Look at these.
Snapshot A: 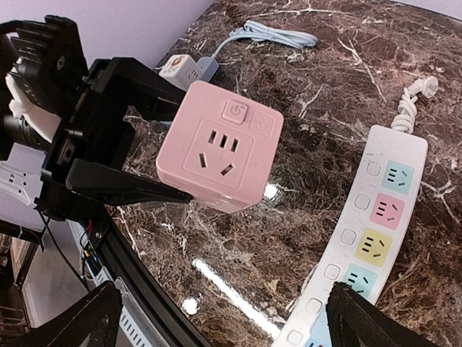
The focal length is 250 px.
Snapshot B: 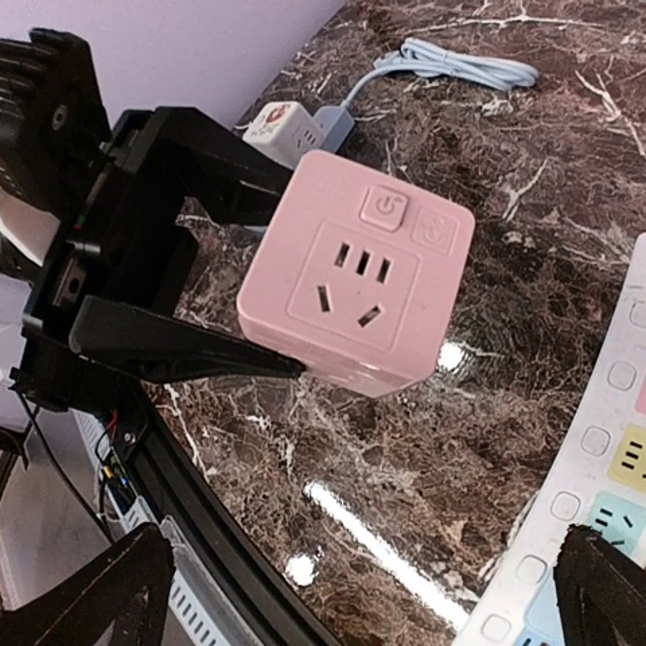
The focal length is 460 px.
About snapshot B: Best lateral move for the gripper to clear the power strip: left.
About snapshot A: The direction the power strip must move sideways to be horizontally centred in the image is left.
